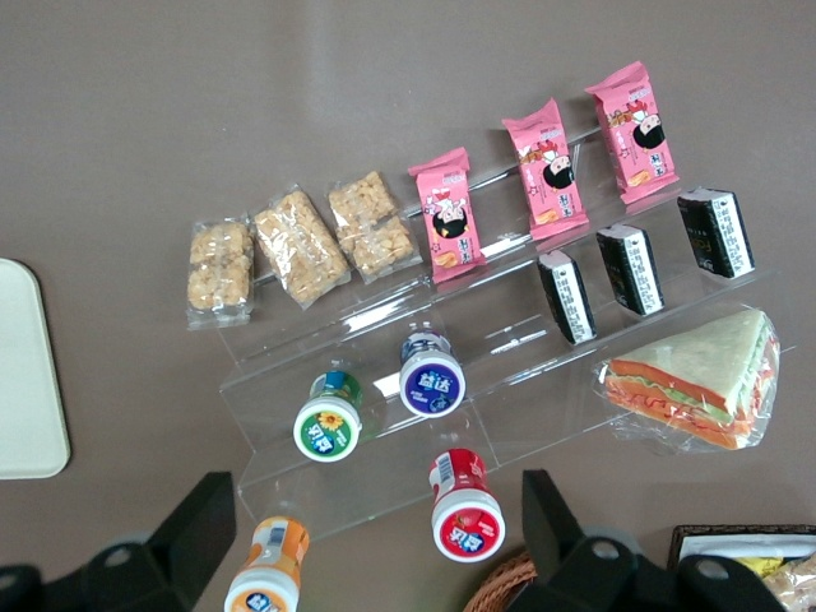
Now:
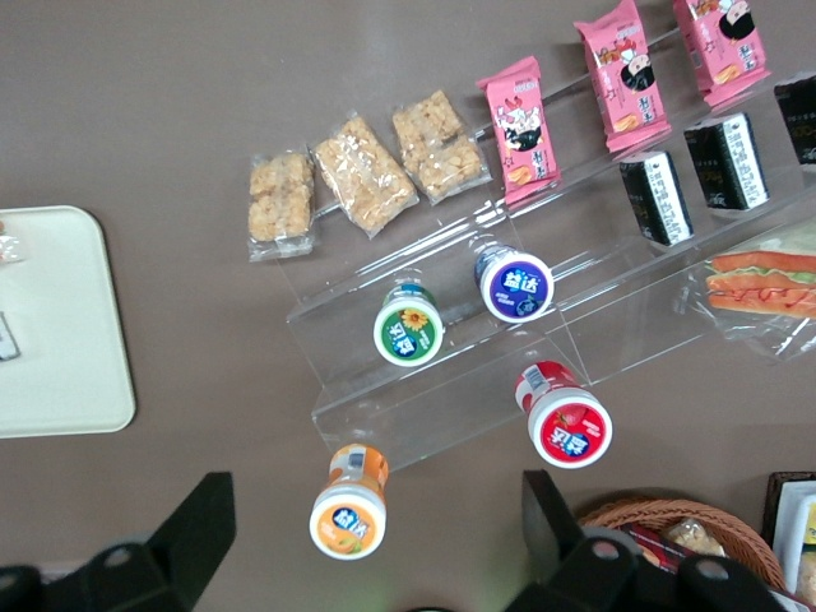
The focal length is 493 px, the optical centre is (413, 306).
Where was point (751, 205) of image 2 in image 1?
[648, 312]
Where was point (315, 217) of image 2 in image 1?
[254, 285]
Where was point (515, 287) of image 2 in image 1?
[429, 386]
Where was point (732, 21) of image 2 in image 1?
[645, 131]
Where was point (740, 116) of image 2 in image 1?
[639, 233]
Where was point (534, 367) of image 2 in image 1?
[446, 455]
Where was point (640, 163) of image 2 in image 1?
[549, 270]
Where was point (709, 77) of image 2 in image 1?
[624, 179]
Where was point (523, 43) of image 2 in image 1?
[459, 127]
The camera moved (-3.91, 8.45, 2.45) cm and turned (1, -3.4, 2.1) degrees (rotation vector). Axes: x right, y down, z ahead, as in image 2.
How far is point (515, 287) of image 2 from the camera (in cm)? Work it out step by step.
Match in image 1: (429, 386)
Lens distortion: small
Without the rotation = (429, 386) rotated by (-1, 3.4, -2.1) degrees = (462, 394)
Parallax in y = 394 − 287 = 107 px
Pixels from centre = 394 − 306 = 88 px
Depth = (focal length × move down − pixels from centre × move ahead) / parallax = (493 × 8.45 − 88 × 2.45) / 107 = (4165.85 − 215.6) / 107 = 3950.25 / 107 = 36.9 cm
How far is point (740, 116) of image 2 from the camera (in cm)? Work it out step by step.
Match in image 1: (639, 233)
Lens distortion: small
Without the rotation = (639, 233) rotated by (-1, 3.4, -2.1) degrees = (672, 231)
Parallax in y = 231 − 116 = 115 px
Pixels from centre = 231 − 306 = -75 px
Depth = (focal length × move down − pixels from centre × move ahead) / parallax = (493 × 8.45 − (-75) × 2.45) / 115 = (4165.85 − (-183.75)) / 115 = 4349.6 / 115 = 37.8 cm
